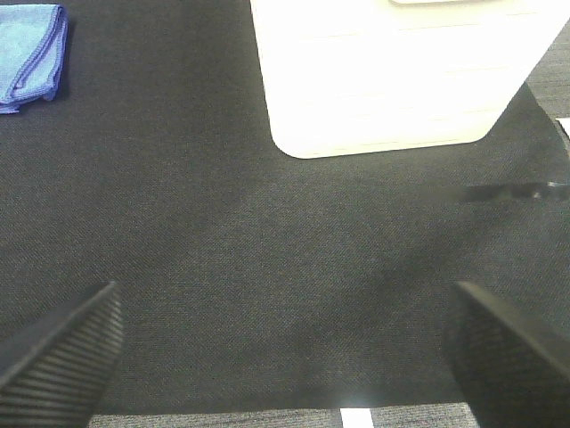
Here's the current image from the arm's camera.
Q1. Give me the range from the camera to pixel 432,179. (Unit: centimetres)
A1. 40 cm

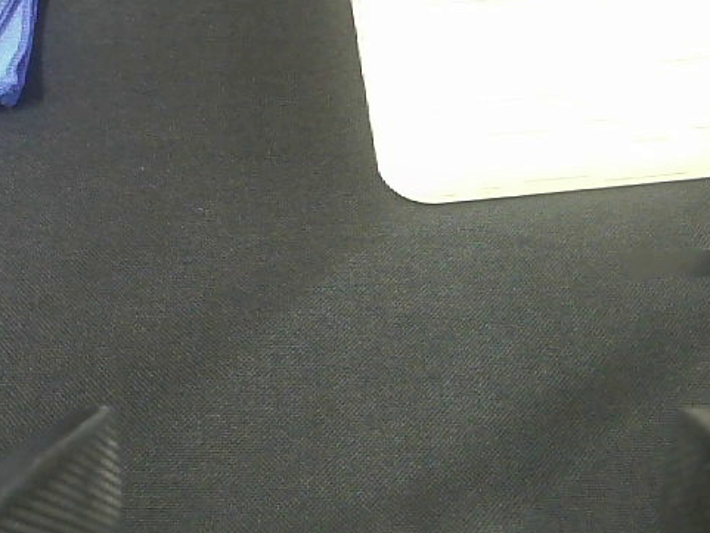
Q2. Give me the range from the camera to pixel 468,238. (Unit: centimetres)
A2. 40 cm

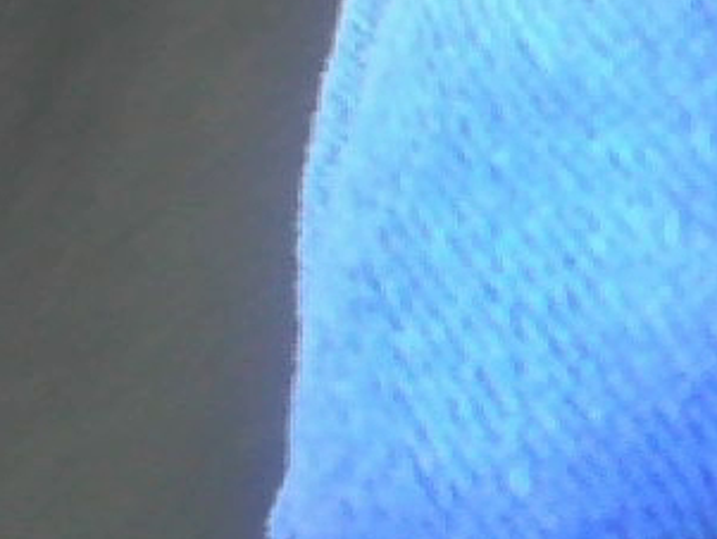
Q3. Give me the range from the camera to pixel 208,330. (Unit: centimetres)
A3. 51 cm

